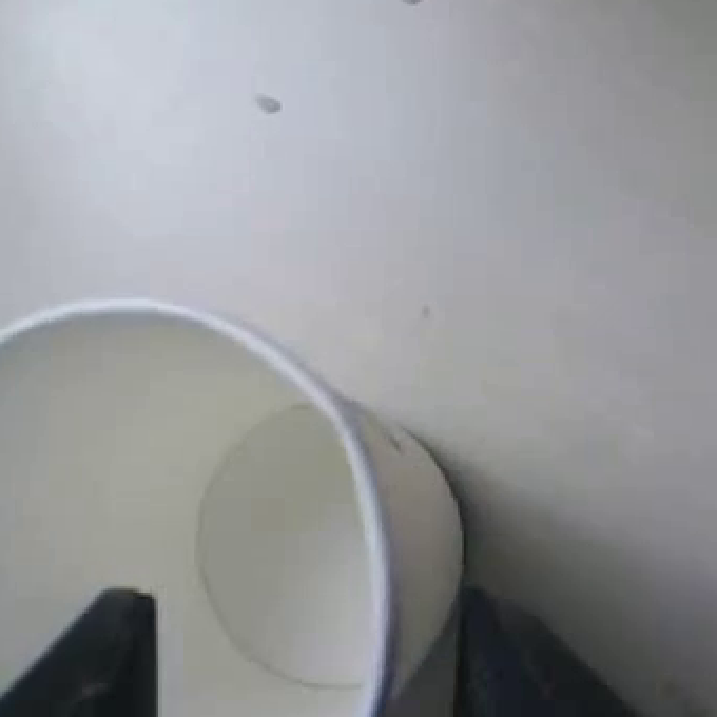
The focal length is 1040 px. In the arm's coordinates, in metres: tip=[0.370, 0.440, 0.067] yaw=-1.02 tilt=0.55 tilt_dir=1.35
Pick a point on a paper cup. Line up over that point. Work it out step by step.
Paper cup: at (68, 494)
Going straight down, the gripper lands at: (467, 572)
Error right in the image ≈ -0.052 m
Error up in the image ≈ 0.014 m
Image right, in the arm's axes = (cos(yaw), sin(yaw)) = (cos(-1.02), sin(-1.02)) = (0.523, -0.852)
Image up, in the arm's axes = (-sin(yaw), cos(yaw)) = (0.852, 0.523)
Move = error right × image right + error up × image up = -0.052 × (0.523, -0.852) + 0.014 × (0.852, 0.523) = (-0.015, 0.052) m
Goal = tip + move = (0.370, 0.440) + (-0.015, 0.052) = (0.355, 0.492) m
Distance to move = √((-0.015)² + 0.052²) = 0.054 m
Lined up already (within 0.02 m)? 0.054 ≥ 0.02, so no
